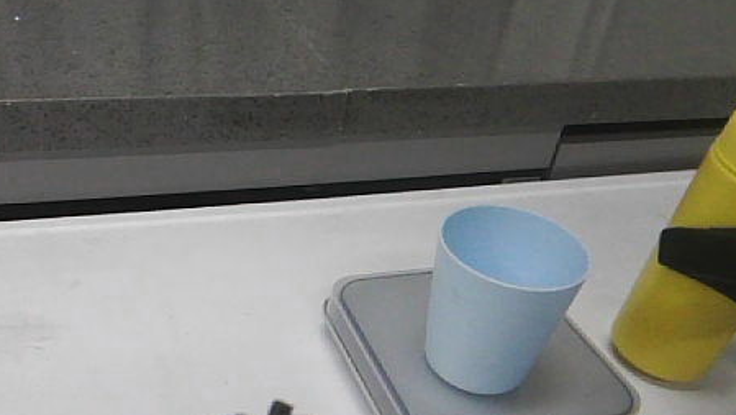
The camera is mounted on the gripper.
The true width of the cup is 6.4cm.
Measured along its longest side, the cup is about 10.0cm.
Seen from the camera, the bottle lies at a depth of 49.0cm.
The cup appears at a camera distance of 44.7cm.
